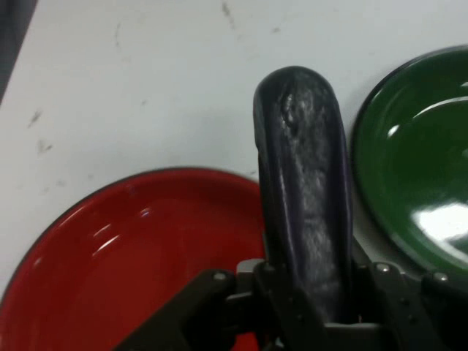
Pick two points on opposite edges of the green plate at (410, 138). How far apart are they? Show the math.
True size ≈ 15.2 cm
Edge pixels: (410, 62), (410, 256)
Apparent size = 256 - 62 = 194 px
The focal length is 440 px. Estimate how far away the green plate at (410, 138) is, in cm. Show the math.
Distance from the camera = focal length · true size / apparent size = 440 · 15.2 / 194 = 34.5 cm
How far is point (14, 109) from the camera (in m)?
0.419
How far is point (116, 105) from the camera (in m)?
0.410
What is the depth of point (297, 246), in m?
0.151
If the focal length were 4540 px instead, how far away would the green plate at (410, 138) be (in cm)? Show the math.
Distance from the camera = focal length · true size / apparent size = 4540 · 15.2 / 194 = 355.7 cm
